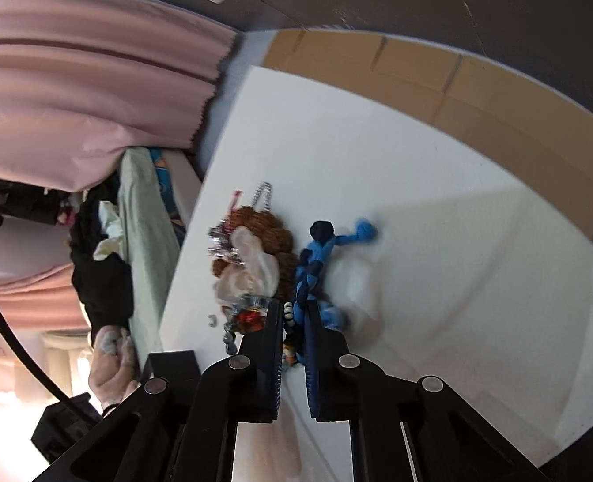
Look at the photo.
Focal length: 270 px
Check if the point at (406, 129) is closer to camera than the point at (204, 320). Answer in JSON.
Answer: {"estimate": true}
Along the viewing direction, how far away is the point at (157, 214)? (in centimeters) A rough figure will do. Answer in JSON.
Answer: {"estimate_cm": 77}
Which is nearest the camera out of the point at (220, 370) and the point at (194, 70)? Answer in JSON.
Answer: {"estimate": "point at (220, 370)"}
